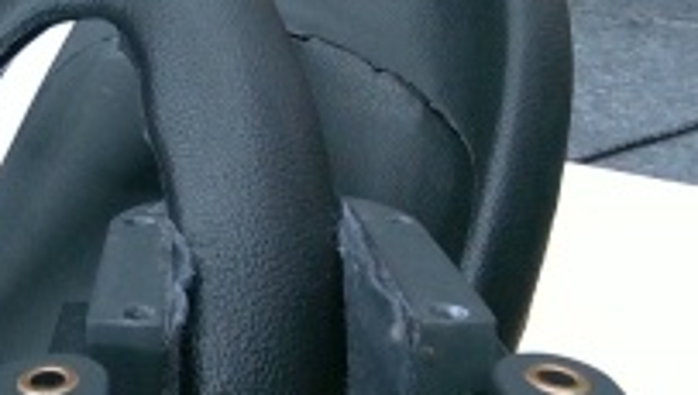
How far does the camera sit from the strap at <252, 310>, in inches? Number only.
3.5
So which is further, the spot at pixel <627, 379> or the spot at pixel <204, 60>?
spot at pixel <627, 379>
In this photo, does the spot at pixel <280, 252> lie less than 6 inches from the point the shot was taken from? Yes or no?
Yes
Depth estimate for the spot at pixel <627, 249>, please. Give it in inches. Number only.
14.2
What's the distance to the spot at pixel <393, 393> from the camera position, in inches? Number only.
3.1
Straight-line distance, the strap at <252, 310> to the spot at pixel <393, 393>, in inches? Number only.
0.7
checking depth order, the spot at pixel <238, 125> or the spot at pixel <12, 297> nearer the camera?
spot at pixel <238, 125>
